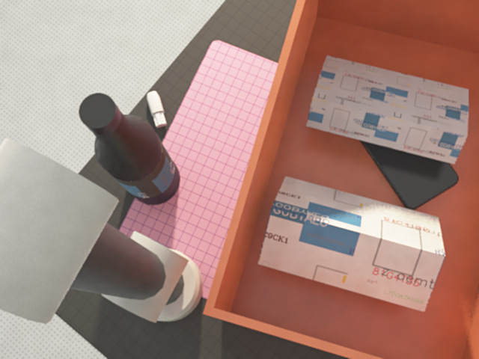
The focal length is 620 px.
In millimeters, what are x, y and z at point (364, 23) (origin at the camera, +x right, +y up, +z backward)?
(148, 184, -735)

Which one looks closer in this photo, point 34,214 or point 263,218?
point 34,214

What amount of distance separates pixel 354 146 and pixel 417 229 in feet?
0.460

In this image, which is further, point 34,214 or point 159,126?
point 159,126

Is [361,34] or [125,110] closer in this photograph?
[361,34]

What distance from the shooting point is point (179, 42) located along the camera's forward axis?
1.759 metres

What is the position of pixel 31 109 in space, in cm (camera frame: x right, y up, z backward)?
(-58.1, 19.5, -173.9)

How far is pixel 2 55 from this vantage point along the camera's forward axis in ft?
5.855

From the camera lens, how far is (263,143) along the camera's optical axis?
1.794 ft

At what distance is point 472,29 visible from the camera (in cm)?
68.1

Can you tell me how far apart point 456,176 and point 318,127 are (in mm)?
163

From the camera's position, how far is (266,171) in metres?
0.646

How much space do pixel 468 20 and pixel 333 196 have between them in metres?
0.240

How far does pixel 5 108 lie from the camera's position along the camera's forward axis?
1.744m

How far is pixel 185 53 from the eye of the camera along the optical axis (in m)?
0.755

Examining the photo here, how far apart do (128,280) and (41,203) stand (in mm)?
166

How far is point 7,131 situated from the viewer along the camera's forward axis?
5.669 ft
